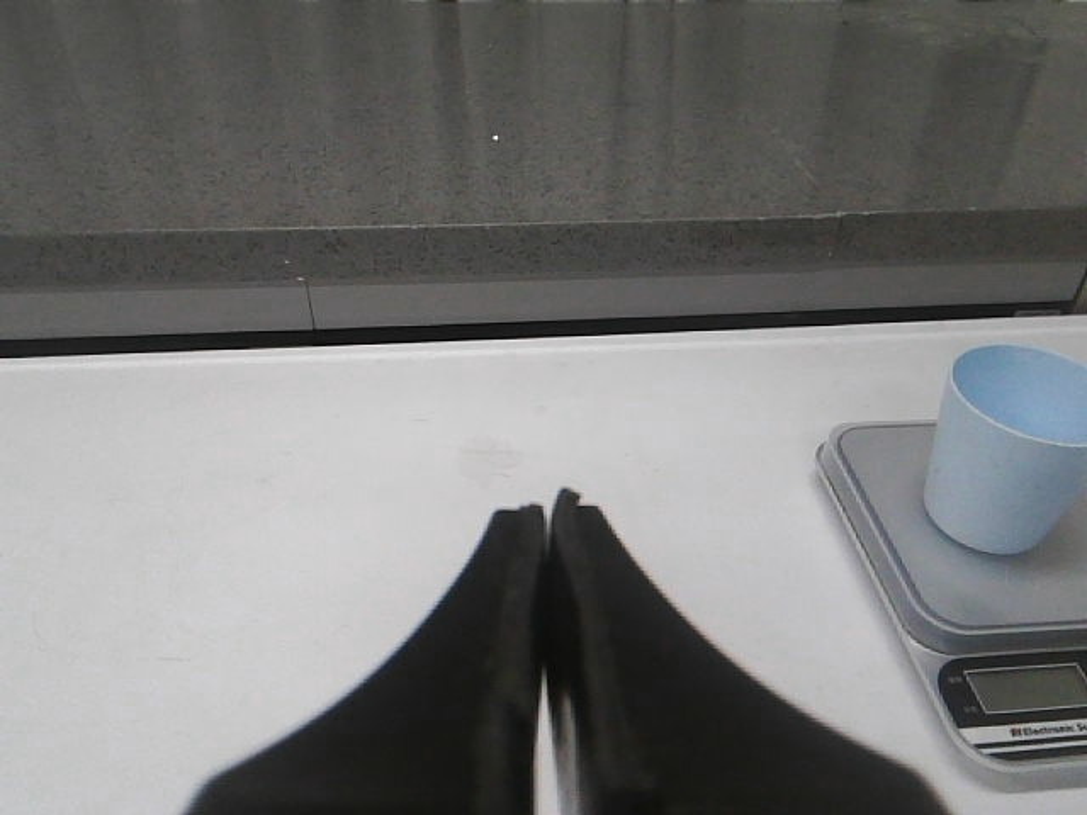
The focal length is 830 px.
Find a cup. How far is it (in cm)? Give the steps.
Pixel: (1006, 476)
Edge pixels: (992, 553), (1033, 348)
Size in pixels = sqrt((1033 - 992)^2 + (553 - 348)^2) = 209 px
Real size ≈ 10.2 cm
Distance = focal length * real size / size in pixels = 830 * 10.2 / 209 = 40.5 cm
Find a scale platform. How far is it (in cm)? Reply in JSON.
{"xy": [991, 627], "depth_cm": 37.9}
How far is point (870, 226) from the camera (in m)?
0.584
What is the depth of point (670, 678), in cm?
7.4
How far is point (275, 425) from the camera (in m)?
0.535
